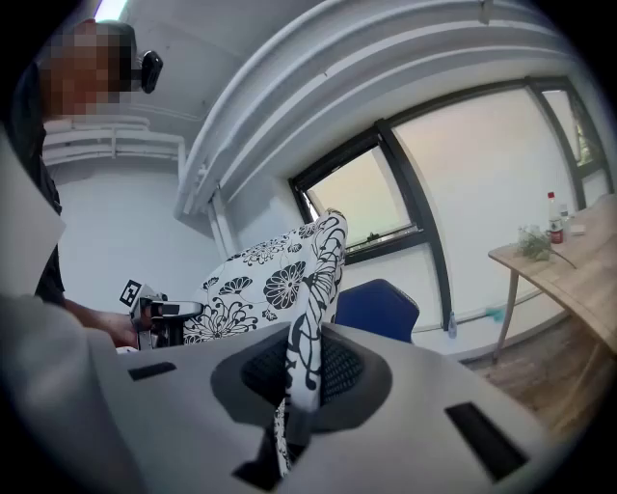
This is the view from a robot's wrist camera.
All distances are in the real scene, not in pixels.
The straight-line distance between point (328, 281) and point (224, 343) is 7.6 cm.
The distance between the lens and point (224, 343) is 6.3 cm.
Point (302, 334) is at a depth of 8.6 cm.
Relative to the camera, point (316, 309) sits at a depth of 9.5 cm.
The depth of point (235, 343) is 6.4 cm.
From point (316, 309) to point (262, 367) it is 4.9 cm.
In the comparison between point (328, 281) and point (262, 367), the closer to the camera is point (262, 367).
